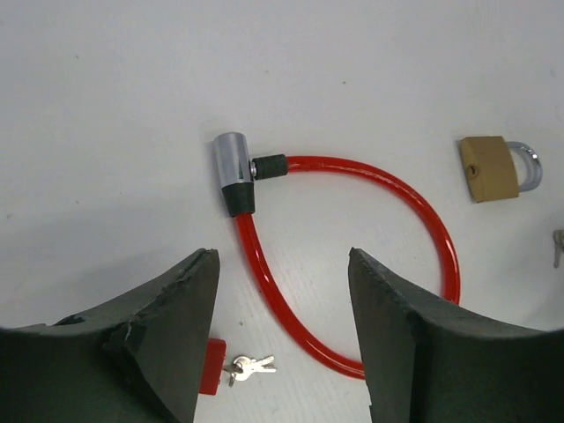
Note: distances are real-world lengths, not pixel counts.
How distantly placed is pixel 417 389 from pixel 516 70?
465 mm

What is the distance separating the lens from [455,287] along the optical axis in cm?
30.5

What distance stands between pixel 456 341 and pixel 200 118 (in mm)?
255

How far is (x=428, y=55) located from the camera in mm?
364

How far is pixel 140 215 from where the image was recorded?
0.803 feet

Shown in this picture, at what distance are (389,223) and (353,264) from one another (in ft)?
0.589

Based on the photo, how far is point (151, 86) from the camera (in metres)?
0.266

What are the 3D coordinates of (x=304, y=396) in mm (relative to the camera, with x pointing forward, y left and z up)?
(255, -16, -134)

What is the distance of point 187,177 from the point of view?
260 mm

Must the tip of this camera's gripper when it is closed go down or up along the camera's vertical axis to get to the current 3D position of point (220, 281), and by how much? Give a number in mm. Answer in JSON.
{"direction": "down", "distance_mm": 31}

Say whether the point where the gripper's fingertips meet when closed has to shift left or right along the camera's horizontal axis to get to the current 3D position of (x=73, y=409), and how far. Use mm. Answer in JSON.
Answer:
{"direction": "left", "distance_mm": 34}

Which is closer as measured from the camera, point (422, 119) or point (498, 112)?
point (422, 119)

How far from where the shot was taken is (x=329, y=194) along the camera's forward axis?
29.4 centimetres

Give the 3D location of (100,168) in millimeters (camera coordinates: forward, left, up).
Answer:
(243, 129, 33)

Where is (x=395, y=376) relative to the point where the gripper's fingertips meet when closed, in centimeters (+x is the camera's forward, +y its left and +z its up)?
(-6.2, -2.9, -2.3)

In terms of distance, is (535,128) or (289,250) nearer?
(289,250)

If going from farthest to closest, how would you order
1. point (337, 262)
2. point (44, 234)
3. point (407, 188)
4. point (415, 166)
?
point (415, 166), point (407, 188), point (337, 262), point (44, 234)

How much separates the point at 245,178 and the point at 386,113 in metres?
0.167

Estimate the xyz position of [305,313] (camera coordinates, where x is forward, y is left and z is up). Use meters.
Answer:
(0.267, -0.018, -0.076)

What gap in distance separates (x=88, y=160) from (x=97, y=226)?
0.047m

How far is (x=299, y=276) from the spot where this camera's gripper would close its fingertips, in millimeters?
127

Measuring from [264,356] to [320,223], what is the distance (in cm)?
11.2

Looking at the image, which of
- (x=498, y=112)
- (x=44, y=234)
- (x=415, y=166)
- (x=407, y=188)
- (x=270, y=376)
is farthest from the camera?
(x=498, y=112)

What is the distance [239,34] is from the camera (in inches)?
11.77

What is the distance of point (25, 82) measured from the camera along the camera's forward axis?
0.239m

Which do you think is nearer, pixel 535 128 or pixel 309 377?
pixel 309 377

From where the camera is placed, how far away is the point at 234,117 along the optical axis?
0.925ft
